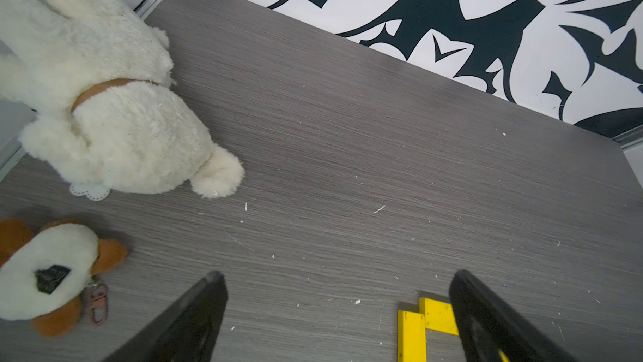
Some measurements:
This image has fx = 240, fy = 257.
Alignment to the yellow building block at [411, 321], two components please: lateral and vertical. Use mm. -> 95mm right and 207mm down should do it.
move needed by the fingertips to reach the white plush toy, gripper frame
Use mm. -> Estimate: 190mm left, 10mm up and 130mm forward.
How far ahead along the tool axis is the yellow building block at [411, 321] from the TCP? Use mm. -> Looks like 103mm.
